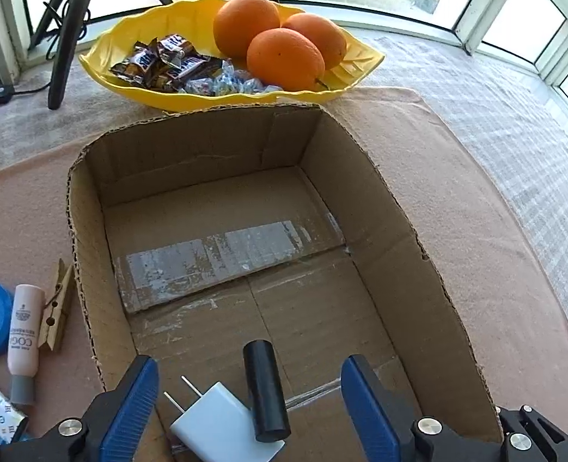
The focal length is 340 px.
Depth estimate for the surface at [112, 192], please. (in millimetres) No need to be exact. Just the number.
198
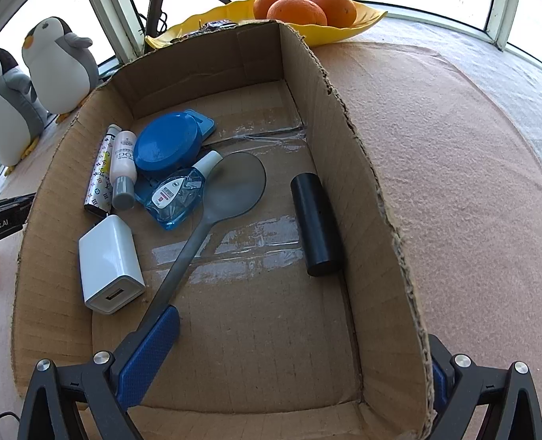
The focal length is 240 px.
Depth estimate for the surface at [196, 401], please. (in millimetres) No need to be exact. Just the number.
90
